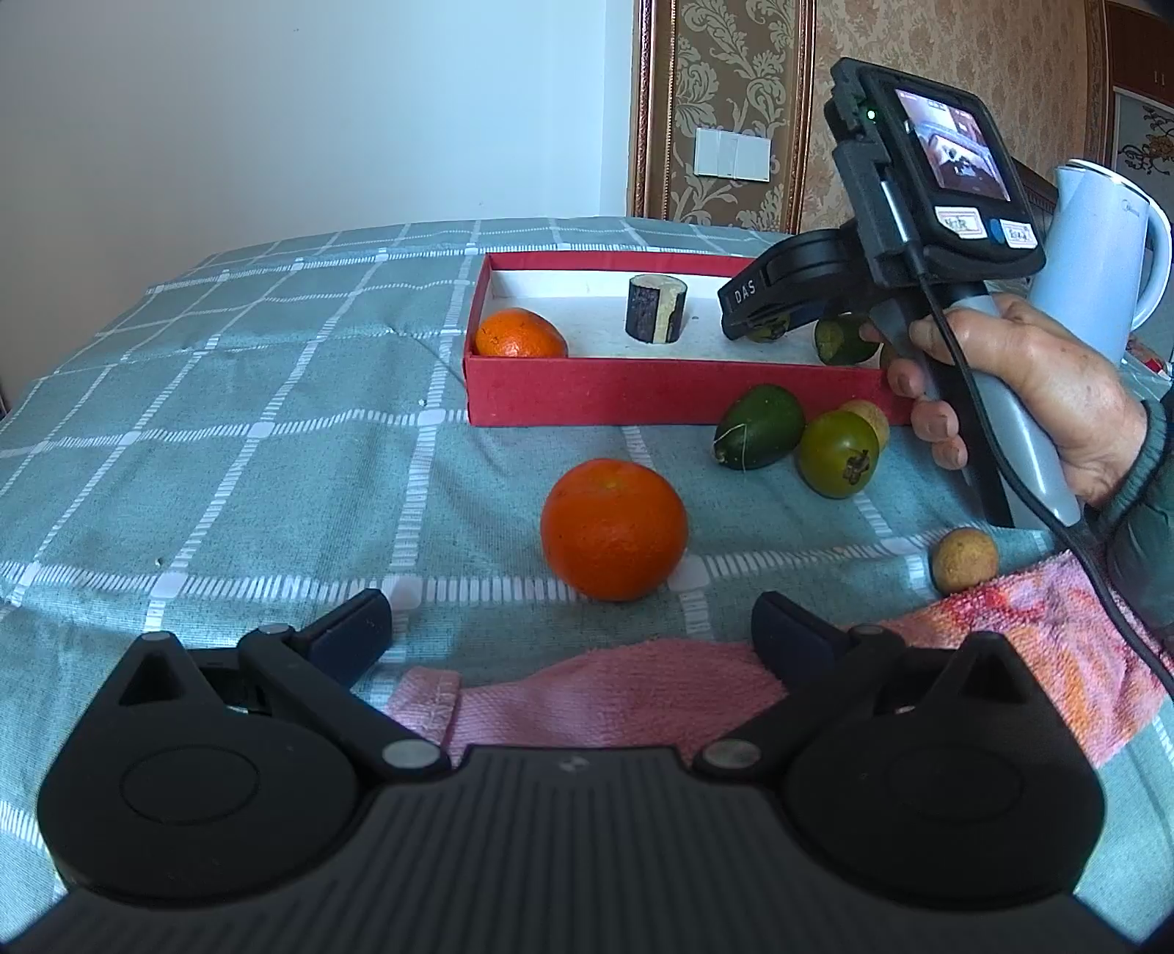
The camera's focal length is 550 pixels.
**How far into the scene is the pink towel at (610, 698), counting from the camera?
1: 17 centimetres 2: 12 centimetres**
2

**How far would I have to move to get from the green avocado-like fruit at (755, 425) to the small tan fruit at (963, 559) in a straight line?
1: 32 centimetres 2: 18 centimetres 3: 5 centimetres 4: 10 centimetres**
4

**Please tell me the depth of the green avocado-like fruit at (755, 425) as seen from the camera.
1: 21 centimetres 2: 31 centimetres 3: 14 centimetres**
1

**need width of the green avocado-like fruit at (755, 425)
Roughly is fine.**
3 centimetres

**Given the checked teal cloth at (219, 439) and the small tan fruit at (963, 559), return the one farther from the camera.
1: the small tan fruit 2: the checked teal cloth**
2

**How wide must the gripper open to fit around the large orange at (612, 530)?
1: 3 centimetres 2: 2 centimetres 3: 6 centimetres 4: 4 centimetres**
4

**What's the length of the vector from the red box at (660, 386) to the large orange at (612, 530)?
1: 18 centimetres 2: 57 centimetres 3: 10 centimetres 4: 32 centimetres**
3

